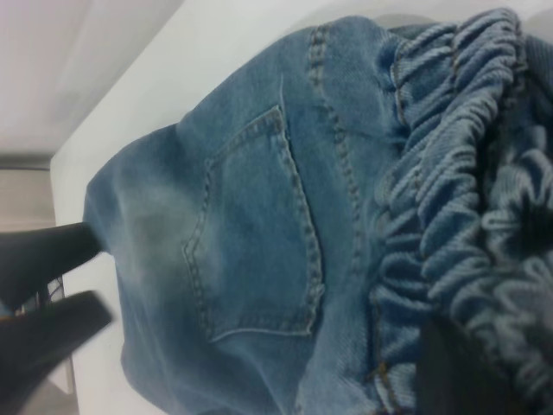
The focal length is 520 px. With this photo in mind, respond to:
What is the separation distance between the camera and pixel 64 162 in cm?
80.7

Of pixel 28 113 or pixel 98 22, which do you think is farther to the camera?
pixel 28 113

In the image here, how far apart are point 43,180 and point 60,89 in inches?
12.75

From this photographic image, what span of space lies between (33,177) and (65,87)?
1.094 feet

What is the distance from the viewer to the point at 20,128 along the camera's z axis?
83.5 centimetres

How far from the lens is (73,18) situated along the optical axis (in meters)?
0.53

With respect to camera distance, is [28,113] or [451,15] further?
[28,113]

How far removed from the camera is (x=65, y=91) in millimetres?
702

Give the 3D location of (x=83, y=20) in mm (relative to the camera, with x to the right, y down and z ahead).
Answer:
(-189, -192, 530)

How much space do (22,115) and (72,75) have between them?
0.570ft

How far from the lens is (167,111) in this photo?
469mm

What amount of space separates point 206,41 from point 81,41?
241 millimetres

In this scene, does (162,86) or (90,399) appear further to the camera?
(90,399)

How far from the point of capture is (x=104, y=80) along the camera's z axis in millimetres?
680

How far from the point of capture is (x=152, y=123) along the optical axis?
1.646 ft

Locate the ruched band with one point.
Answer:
(467, 173)

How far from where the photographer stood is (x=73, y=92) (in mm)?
711

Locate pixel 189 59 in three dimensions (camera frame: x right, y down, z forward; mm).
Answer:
(-66, -122, 421)
